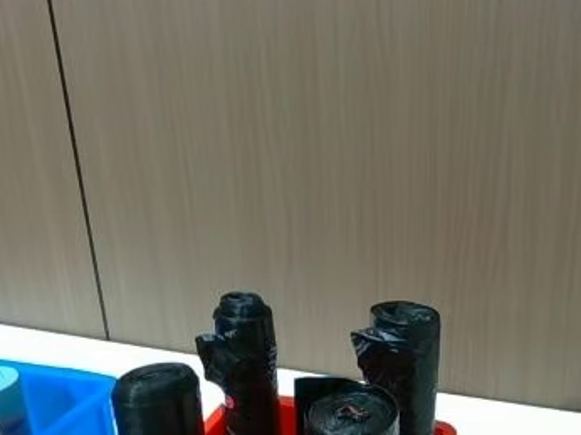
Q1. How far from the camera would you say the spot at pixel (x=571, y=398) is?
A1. 0.577m

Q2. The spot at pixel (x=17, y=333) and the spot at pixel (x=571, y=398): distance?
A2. 0.641m

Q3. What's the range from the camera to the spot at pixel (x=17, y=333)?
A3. 0.829m

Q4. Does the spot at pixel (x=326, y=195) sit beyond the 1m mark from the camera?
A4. No

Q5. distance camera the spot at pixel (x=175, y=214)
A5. 0.708m

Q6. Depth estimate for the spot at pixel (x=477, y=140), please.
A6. 0.556m

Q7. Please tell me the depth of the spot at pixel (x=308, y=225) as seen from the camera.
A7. 0.646m

